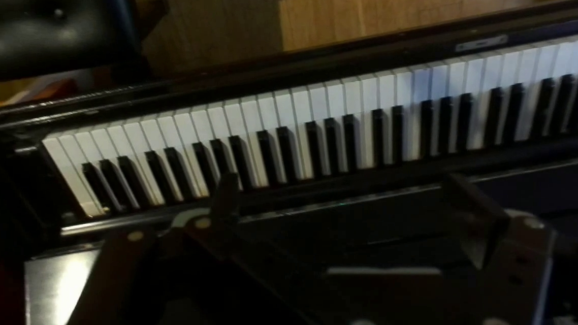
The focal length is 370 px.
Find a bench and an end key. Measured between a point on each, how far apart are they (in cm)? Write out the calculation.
Bench: pixel (26, 18), depth ≈ 69.4 cm
End key: pixel (69, 170), depth ≈ 54.4 cm
Offset across the image ≈ 31.7 cm
Depth offset = 69.4 - 54.4 = 15.0 cm
Total distance = sqrt(offset across the image^2 + depth offset^2) = sqrt(31.7^2 + 15.0^2) = 35.1 cm
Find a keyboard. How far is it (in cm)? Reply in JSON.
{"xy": [322, 115], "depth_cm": 52.1}
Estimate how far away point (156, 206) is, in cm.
58.6
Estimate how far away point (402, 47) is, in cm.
51.0
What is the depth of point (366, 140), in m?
0.547
